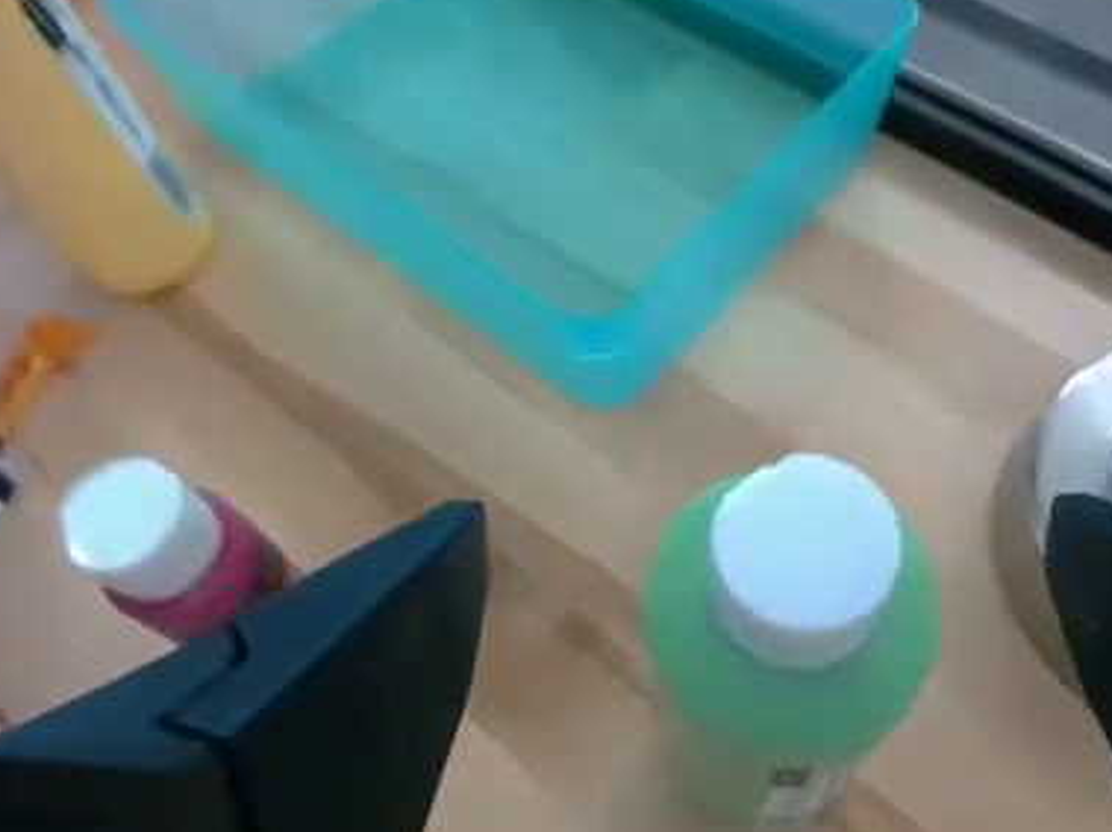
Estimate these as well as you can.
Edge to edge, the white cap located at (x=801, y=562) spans 2.6 centimeters.
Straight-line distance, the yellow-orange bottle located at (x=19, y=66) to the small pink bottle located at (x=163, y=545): 16.2 centimeters.
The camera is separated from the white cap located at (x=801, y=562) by 13.5 centimeters.
